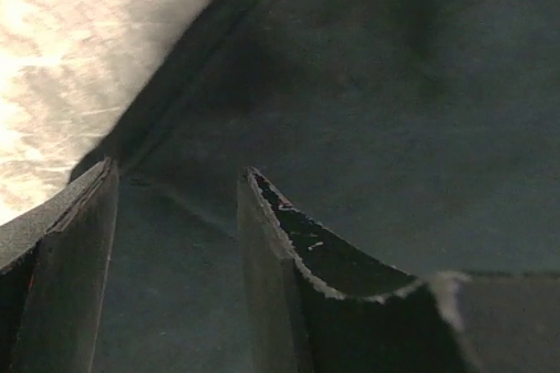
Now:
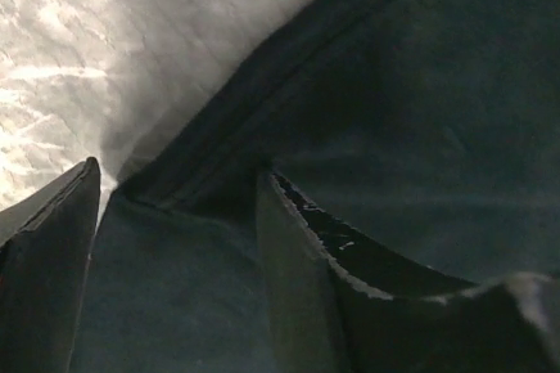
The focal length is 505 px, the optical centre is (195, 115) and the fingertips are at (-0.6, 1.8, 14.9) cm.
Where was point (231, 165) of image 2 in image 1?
[173, 135]
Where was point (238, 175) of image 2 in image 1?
[179, 144]
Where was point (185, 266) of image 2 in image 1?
[141, 235]
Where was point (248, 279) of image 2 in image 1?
[199, 240]
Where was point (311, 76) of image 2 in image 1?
[230, 48]
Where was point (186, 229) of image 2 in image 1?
[139, 197]
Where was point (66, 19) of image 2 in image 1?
[23, 15]
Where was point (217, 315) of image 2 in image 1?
[175, 281]
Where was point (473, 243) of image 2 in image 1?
[373, 177]
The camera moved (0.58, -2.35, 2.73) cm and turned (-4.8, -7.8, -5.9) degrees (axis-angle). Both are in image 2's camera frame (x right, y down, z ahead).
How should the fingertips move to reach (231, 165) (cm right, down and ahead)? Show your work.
In image 1: (173, 135)
Lens distortion: small
Without the rotation = (173, 135) rotated by (4.8, 7.8, 5.9) degrees = (242, 94)
Parallax in y = 94 − 165 = -71 px
Pixels from centre = 94 − 115 = -21 px
Depth = (focal length × move down − pixels from centre × move ahead) ÷ parallax = (505 × (-2.35) − (-21) × 2.73) ÷ (-71) = (-1186.75 − (-57.33)) ÷ (-71) = -1129.42 ÷ (-71) = 15.9 cm
Right of the camera = (x − centre x) × depth ÷ focal length = (231 − 195) × 15.9 ÷ 505 = 1.1 cm
Down from the camera = (y − centre y) × depth ÷ focal length = (165 − 115) × 15.9 ÷ 505 = 1.6 cm
From the fingertips = (right, down, depth) − fingertips = (1.1, 1.6, 15.9) − (-0.6, 1.8, 14.9) = (1.7, -0.2, 1.0) cm
Between the fingers? maybe
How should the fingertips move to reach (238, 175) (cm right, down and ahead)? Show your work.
In image 1: (179, 144)
Lens distortion: small
Without the rotation = (179, 144) rotated by (4.8, 7.8, 5.9) degrees = (247, 103)
Parallax in y = 103 − 175 = -72 px
Pixels from centre = 103 − 115 = -12 px
Depth = (focal length × move down − pixels from centre × move ahead) ÷ parallax = (505 × (-2.35) − (-12) × 2.73) ÷ (-72) = (-1186.75 − (-32.76)) ÷ (-72) = -1153.99 ÷ (-72) = 16.0 cm
Right of the camera = (x − centre x) × depth ÷ focal length = (238 − 195) × 16.0 ÷ 505 = 1.4 cm
Down from the camera = (y − centre y) × depth ÷ focal length = (175 − 115) × 16.0 ÷ 505 = 1.9 cm
From the fingertips = (right, down, depth) − fingertips = (1.4, 1.9, 16.0) − (-0.6, 1.8, 14.9) = (2.0, 0.1, 1.1) cm
Between the fingers? maybe
